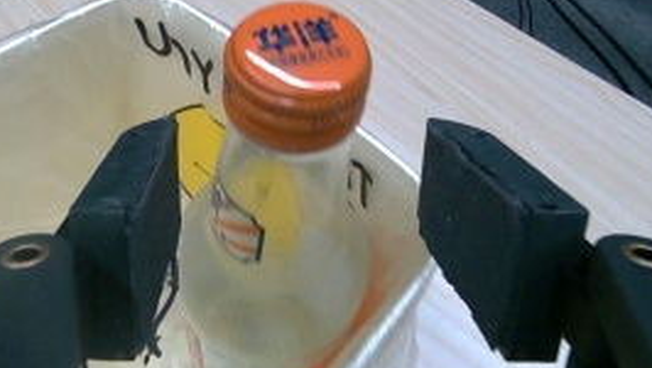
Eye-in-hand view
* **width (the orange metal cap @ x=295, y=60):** 26 millimetres
